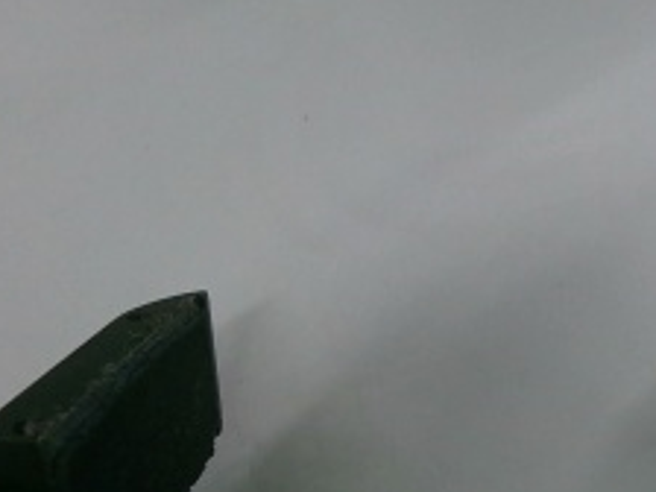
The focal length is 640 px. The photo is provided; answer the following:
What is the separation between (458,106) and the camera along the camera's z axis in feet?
0.49

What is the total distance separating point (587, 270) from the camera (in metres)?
0.12

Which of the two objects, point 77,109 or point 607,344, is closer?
point 607,344

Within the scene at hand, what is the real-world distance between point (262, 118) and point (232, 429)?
2.87 inches

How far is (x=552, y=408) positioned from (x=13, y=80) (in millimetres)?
151

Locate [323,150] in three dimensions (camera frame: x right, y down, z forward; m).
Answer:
(0.000, -0.021, 0.148)

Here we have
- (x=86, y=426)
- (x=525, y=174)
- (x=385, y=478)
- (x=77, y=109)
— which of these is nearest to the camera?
(x=86, y=426)

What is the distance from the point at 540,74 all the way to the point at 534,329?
0.07 m

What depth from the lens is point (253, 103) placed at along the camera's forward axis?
15.8 cm

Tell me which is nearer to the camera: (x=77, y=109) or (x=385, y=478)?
(x=385, y=478)

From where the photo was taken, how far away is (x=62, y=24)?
18.2 cm

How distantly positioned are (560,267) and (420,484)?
51 millimetres

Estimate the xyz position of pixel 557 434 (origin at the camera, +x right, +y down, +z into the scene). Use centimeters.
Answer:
(4.1, 3.4, 10.8)

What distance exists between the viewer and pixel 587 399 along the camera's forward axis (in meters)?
0.11

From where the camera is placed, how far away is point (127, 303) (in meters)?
0.14

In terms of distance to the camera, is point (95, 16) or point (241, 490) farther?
point (95, 16)

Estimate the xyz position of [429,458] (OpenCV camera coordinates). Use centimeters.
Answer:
(1.8, 3.8, 11.1)

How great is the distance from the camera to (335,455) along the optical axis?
114mm

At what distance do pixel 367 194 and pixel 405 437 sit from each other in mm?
53

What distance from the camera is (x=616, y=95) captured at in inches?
5.62

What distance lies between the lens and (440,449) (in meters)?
0.11

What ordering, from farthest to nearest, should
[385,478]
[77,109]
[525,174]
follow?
1. [77,109]
2. [525,174]
3. [385,478]
